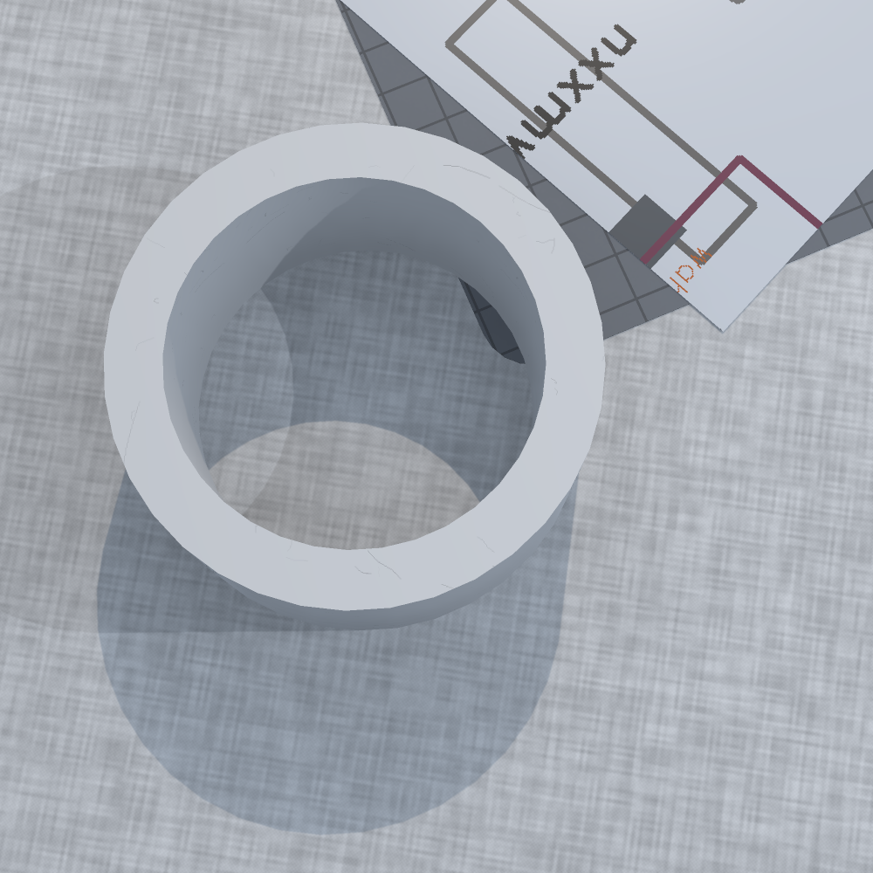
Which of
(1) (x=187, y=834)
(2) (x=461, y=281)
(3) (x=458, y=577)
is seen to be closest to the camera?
(3) (x=458, y=577)

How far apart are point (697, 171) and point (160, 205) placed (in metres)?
0.126

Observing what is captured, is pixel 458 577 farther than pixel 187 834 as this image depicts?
No

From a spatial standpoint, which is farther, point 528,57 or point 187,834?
point 528,57

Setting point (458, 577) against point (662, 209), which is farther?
point (662, 209)

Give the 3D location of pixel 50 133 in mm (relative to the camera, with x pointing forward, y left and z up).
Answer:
(383, 91, 71)

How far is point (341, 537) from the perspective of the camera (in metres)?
0.363

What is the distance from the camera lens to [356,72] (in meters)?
0.385

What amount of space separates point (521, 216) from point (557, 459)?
5.0cm

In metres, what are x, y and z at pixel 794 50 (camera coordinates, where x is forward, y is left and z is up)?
(0.385, -0.085, 0.092)

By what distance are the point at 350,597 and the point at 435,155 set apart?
0.091 m

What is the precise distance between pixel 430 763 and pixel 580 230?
126 mm

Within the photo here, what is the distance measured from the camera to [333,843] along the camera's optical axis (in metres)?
0.350

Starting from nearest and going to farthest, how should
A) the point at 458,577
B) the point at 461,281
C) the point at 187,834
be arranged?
the point at 458,577 → the point at 187,834 → the point at 461,281

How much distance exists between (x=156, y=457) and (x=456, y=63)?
0.129 meters

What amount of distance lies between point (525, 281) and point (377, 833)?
123 millimetres

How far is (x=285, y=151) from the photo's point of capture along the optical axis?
33.0cm

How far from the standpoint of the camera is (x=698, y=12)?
0.387m

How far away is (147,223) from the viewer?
37.8cm

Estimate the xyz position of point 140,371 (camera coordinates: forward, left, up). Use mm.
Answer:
(321, 58, 13)

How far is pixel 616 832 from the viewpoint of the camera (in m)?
0.350

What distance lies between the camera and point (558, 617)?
1.180 feet

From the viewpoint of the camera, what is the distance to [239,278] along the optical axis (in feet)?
1.174
